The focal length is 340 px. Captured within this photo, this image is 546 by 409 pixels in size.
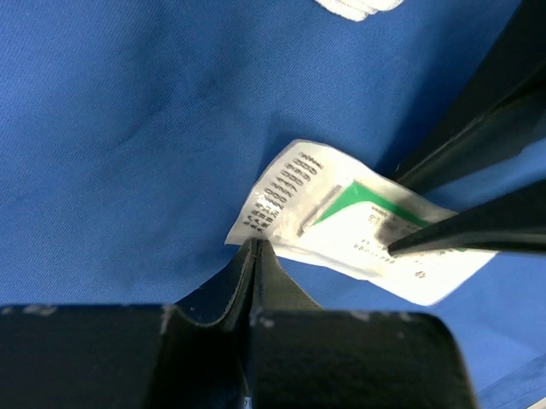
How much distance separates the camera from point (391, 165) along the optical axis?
5.75 inches

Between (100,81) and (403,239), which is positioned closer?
(100,81)

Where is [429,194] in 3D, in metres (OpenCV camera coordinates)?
(0.076, -0.007, 0.159)

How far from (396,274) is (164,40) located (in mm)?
144

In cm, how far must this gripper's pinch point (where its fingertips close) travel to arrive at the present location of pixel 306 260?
2.4

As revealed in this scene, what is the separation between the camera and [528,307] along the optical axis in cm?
23.0

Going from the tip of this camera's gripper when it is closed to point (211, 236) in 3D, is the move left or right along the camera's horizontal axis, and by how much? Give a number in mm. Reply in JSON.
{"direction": "left", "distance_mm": 20}

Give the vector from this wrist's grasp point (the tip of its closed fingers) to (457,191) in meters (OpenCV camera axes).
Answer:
(0.096, -0.025, 0.013)

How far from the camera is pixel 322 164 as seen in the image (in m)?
0.132

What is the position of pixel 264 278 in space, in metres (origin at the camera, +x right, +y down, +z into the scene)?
(-0.002, 0.020, 0.096)

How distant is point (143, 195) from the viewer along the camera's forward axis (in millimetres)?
124

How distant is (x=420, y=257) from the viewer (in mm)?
163

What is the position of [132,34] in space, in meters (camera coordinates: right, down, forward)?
(-0.041, -0.052, 0.099)

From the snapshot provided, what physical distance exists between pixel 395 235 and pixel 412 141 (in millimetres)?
42

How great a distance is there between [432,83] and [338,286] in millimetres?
103

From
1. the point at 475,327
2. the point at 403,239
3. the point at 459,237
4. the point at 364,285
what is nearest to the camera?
the point at 459,237

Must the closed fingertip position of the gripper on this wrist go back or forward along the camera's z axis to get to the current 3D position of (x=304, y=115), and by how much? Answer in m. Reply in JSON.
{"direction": "back", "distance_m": 0.024}

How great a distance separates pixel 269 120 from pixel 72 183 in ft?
0.237

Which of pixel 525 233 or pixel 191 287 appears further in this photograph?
pixel 191 287

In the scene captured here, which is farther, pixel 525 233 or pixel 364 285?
pixel 364 285

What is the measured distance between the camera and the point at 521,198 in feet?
0.309

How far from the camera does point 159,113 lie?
0.112 meters

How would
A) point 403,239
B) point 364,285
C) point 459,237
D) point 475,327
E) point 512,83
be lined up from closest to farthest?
1. point 512,83
2. point 459,237
3. point 403,239
4. point 364,285
5. point 475,327

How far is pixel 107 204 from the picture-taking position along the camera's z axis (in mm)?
122

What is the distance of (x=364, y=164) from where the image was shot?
5.59 inches

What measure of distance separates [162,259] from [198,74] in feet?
0.244

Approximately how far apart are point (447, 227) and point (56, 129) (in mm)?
135
